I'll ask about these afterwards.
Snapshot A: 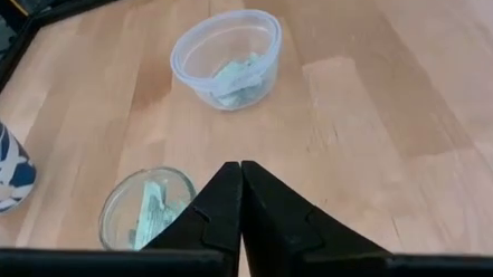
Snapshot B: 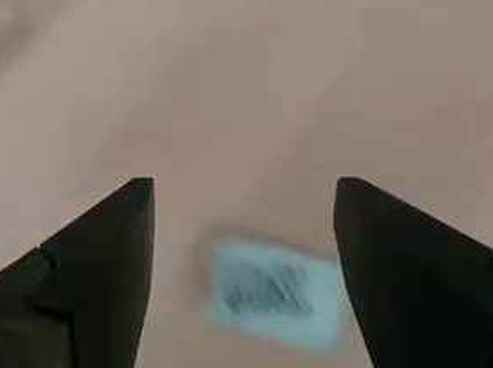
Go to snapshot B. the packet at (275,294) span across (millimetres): 36
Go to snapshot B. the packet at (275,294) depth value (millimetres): 215
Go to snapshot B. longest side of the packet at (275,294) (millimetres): 53
